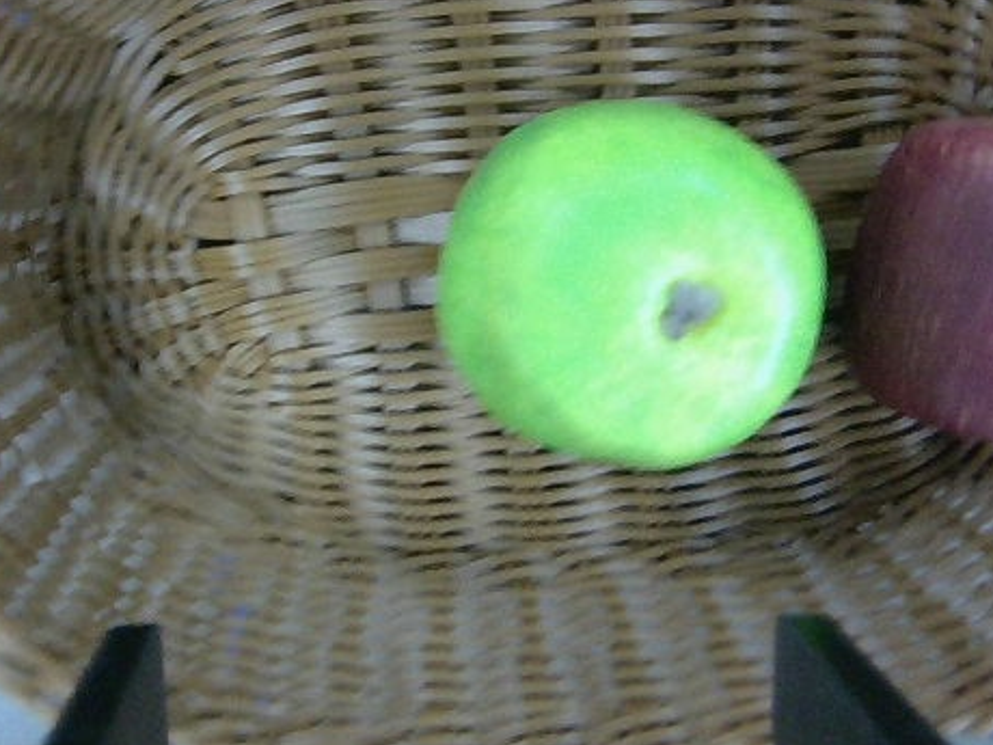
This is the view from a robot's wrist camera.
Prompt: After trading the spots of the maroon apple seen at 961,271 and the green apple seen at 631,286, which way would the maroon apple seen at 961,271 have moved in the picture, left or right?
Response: left

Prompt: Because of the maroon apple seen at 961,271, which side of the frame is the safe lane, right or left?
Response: left

